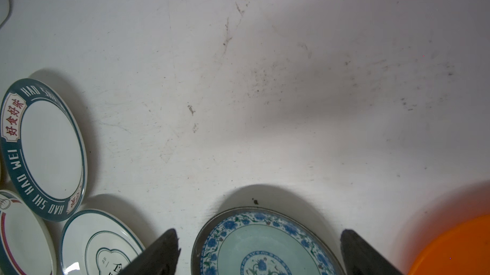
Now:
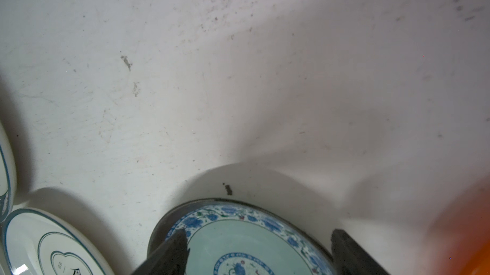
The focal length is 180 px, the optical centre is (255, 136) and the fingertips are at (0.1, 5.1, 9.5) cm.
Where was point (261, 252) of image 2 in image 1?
[280, 251]
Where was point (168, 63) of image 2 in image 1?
[221, 114]
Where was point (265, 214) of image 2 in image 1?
[288, 220]
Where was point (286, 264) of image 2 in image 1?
[298, 261]
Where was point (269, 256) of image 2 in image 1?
[286, 254]
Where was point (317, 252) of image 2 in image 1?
[323, 251]
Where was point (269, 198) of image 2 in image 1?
[288, 210]
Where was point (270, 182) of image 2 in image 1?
[287, 199]
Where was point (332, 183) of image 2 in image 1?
[330, 202]
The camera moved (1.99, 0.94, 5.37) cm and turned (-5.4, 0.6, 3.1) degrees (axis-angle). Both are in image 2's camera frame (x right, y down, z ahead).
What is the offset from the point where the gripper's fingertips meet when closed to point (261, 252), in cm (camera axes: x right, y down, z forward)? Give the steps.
Match in image 1: (280, 251)
Lens distortion: small, but non-square pixels can throw off triangulation
Estimated depth ≈ 12.0 cm
Right of the camera ≈ 0.4 cm
Down from the camera ≈ 7.3 cm
From the fingertips = (right, down, depth) - fingertips = (0.4, 7.3, 12.0) - (0.1, 5.1, 9.5) = (0.3, 2.2, 2.5) cm
Is that point where the fingertips would close? no
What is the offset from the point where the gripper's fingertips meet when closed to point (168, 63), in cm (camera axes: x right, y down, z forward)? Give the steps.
Match in image 1: (221, 114)
Lens distortion: small
With the camera's turn undone = (221, 114) rotated by (5.4, -0.6, -3.1) degrees = (217, 98)
Parallax in x = 217 - 168 = 49 px
Pixels from centre = 217 - 255 = -38 px
Depth = (focal length · move right - pixels from centre · move ahead) / parallax = (180 · 1.99 - (-38) · 5.37) / 49 = (358.2 - (-204.06)) / 49 = 562.26 / 49 = 11.5 cm
Right of the camera ≈ -5.6 cm
Down from the camera ≈ -4.3 cm
From the fingertips = (right, down, depth) - fingertips = (-5.6, -4.3, 11.5) - (0.1, 5.1, 9.5) = (-5.7, -9.4, 2.0) cm
Is that point where the fingertips would close? no
